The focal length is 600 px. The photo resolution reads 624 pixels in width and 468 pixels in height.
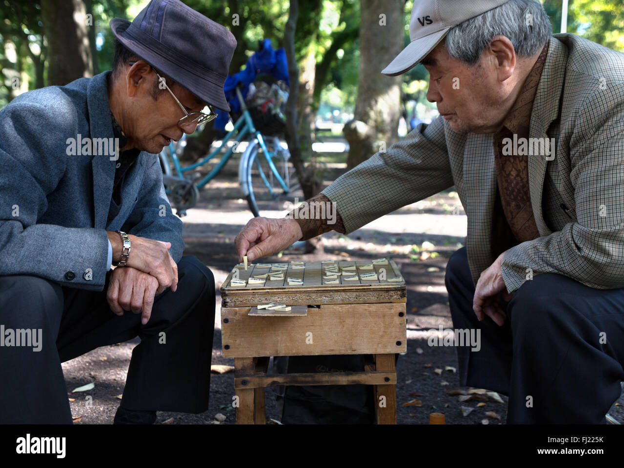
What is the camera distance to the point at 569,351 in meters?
1.95

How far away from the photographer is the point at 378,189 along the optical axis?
2.78 m

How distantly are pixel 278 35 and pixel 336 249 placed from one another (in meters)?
13.6

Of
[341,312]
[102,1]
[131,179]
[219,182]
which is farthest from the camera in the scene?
[102,1]

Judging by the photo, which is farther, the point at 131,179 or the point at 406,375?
the point at 406,375

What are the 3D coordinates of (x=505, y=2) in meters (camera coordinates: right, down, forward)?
(0.70, -0.84, 2.17)

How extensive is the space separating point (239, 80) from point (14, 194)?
502 cm

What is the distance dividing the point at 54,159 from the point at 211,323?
0.87m

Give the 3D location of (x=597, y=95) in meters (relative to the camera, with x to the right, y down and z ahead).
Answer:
(0.98, -0.48, 2.07)

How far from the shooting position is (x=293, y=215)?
106 inches

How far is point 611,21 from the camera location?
19927mm

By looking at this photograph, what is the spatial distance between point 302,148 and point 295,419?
364 cm

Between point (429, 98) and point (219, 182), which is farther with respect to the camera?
point (219, 182)

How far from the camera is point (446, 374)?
350 centimetres

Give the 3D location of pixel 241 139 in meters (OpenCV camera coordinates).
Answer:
(-0.82, -1.10, 7.00)

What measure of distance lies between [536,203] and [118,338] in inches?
67.2

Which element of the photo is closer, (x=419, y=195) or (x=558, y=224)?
(x=558, y=224)

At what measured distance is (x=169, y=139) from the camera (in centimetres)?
235

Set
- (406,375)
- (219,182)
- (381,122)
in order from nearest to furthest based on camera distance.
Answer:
(406,375)
(381,122)
(219,182)

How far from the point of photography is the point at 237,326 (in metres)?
2.09

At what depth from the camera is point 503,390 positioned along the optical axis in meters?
2.62

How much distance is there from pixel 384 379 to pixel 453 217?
22.4ft

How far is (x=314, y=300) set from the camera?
2078 millimetres
